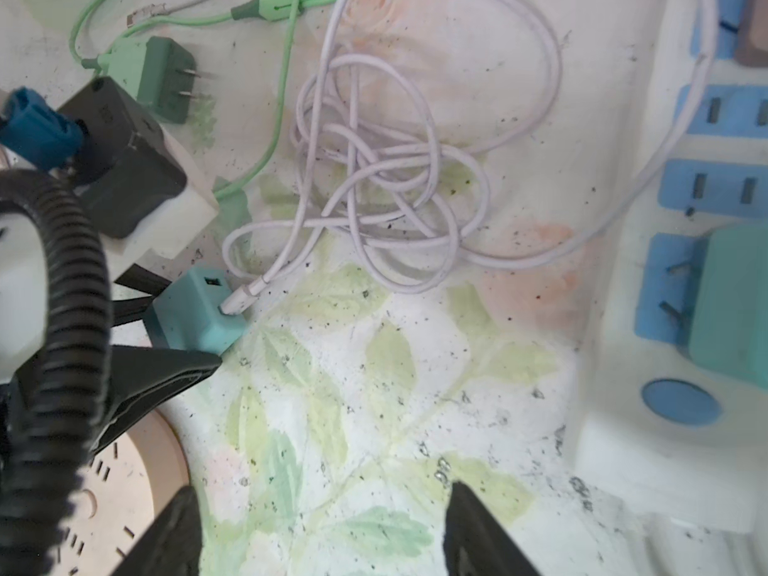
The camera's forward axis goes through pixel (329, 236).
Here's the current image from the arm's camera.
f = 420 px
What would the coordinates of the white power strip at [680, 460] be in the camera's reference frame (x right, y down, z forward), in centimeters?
11.7, 5.9, 13.7

